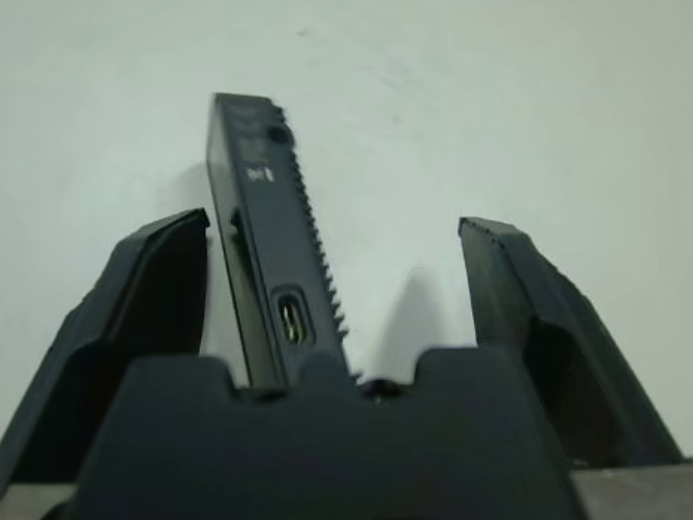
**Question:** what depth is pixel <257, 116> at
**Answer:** Pixel <257, 116> sits about 11.9 cm away.

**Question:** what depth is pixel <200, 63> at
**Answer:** Pixel <200, 63> sits about 17.3 cm away.

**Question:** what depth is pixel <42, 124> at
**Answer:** Pixel <42, 124> sits about 14.3 cm away.

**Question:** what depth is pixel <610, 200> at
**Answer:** Pixel <610, 200> sits about 20.0 cm away.

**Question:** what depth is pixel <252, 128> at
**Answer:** Pixel <252, 128> sits about 11.6 cm away.

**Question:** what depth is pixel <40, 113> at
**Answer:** Pixel <40, 113> sits about 14.5 cm away.

